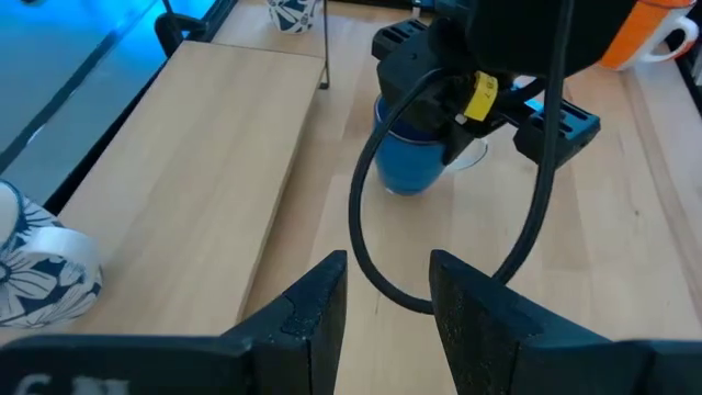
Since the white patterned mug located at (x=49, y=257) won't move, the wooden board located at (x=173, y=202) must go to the left in the image to meet it.
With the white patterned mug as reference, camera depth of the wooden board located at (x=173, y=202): farther.
